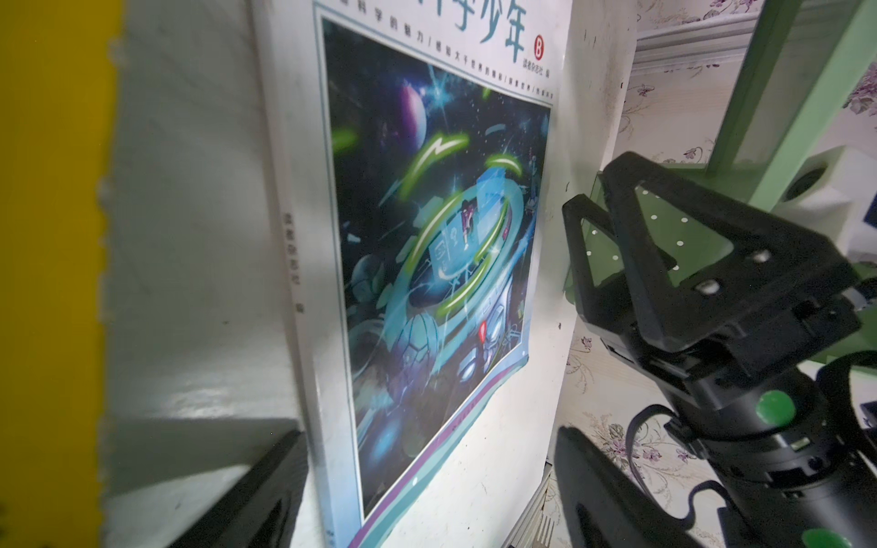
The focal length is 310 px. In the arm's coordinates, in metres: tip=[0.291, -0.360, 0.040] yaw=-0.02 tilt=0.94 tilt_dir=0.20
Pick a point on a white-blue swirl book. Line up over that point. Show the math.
White-blue swirl book: pixel (427, 238)
Where the gripper would land: (362, 406)
Error right in the image ≈ 0.038 m
Error up in the image ≈ 0.053 m
Image right, in the arm's axes = (cos(yaw), sin(yaw)) = (cos(-0.02), sin(-0.02)) = (1.000, -0.020)
Image up, in the arm's axes = (-sin(yaw), cos(yaw)) = (0.020, 1.000)
Move = error right × image right + error up × image up = 0.038 × (1.000, -0.020) + 0.053 × (0.020, 1.000) = (0.039, 0.052) m
New position = tip + move = (0.291, -0.360) + (0.039, 0.052) = (0.330, -0.308) m
Distance to move = √(0.039² + 0.052²) = 0.065 m
Already lined up (within 0.02 m)? 0.065 ≥ 0.02, so no
